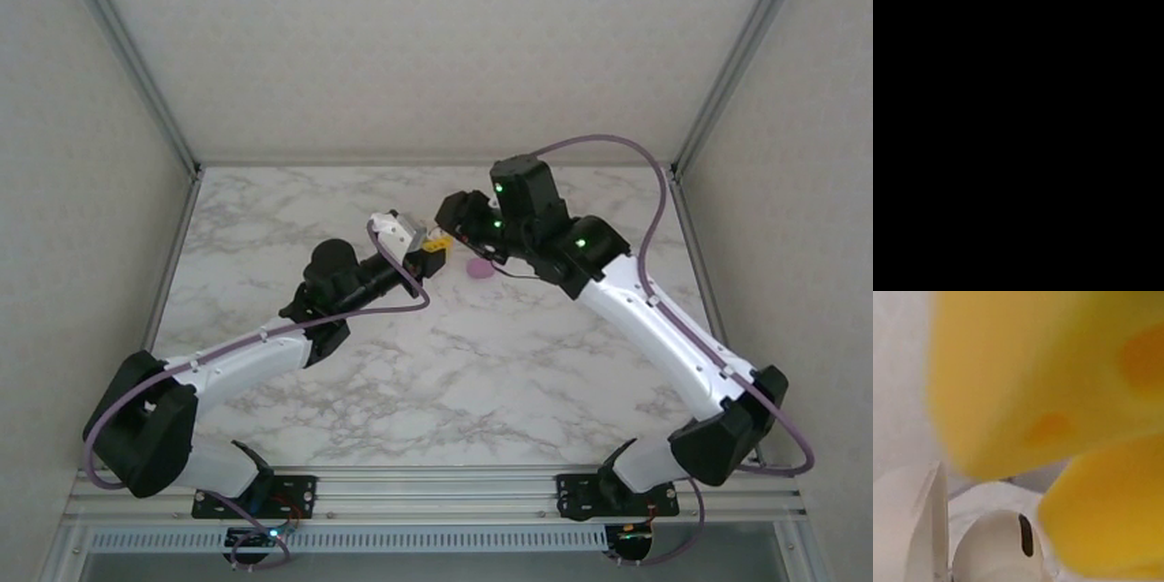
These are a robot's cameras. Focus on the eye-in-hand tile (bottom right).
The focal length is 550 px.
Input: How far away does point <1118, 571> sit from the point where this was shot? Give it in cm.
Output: roughly 8.5 centimetres
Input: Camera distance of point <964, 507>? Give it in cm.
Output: roughly 73.4 centimetres
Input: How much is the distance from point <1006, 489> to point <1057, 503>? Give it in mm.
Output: roughly 695 millimetres
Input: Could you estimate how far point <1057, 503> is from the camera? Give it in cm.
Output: roughly 9.4 centimetres
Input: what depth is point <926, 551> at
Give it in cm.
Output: roughly 6.3 centimetres
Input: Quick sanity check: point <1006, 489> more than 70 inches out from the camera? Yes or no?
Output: no
